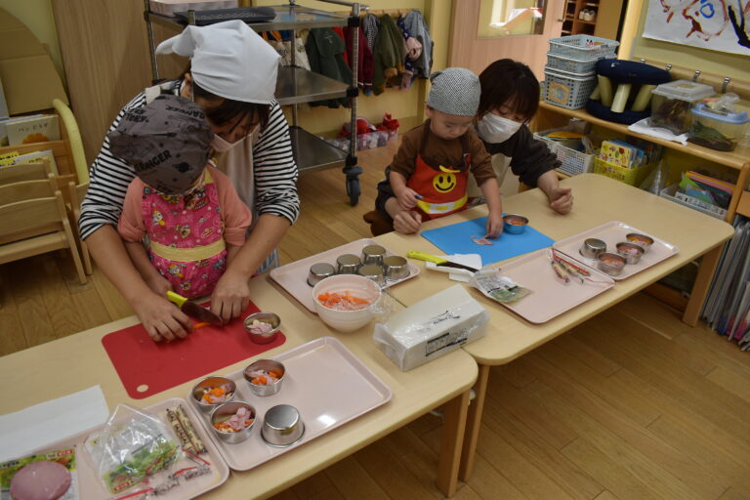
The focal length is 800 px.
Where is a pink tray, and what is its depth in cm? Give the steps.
Pixel: (309, 397)
Endpoints: (219, 446), (365, 366)
Span in the image = √((365 - 219)² + (446 - 366)²) = 166 px
Real span ≈ 34.9 cm
Distance = focal length × real span / span in the image = 800 × 34.9 / 166 = 168.2 cm
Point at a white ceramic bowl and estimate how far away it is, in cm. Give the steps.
Pixel: (355, 290)
Endpoints: (315, 310), (381, 292)
Span in the image = √((381 - 315)² + (310 - 292)²) = 68 px
Real span ≈ 16.0 cm
Distance = focal length × real span / span in the image = 800 × 16.0 / 68 = 188.2 cm
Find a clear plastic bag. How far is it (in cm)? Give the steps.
Pixel: (132, 448)
Endpoints: (95, 465), (171, 431)
Span in the image = √((171 - 95)² + (465 - 431)²) = 83 px
Real span ≈ 15.6 cm
Distance = focal length × real span / span in the image = 800 × 15.6 / 83 = 150.4 cm
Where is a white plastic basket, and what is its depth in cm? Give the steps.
Pixel: (583, 46)
Endpoints: (550, 46), (619, 44)
Span in the image = √((619 - 550)² + (46 - 44)²) = 69 px
Real span ≈ 26.9 cm
Distance = focal length × real span / span in the image = 800 × 26.9 / 69 = 311.9 cm
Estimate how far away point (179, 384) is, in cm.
166.6
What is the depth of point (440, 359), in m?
1.762
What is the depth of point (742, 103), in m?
2.819
